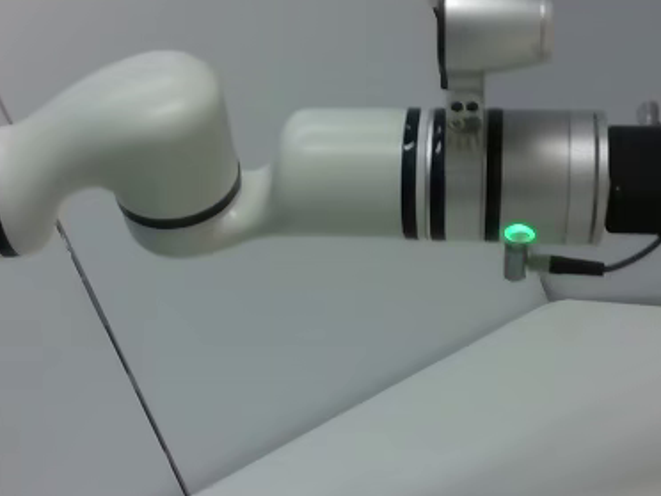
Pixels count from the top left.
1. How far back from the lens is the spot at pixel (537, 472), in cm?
69.7
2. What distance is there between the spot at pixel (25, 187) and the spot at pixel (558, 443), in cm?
41.3
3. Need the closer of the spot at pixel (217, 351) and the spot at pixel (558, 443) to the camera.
spot at pixel (558, 443)
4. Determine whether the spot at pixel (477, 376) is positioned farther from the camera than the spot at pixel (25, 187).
Yep.
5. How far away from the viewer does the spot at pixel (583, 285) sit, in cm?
101.3
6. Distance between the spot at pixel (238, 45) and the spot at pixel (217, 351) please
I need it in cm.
26.9
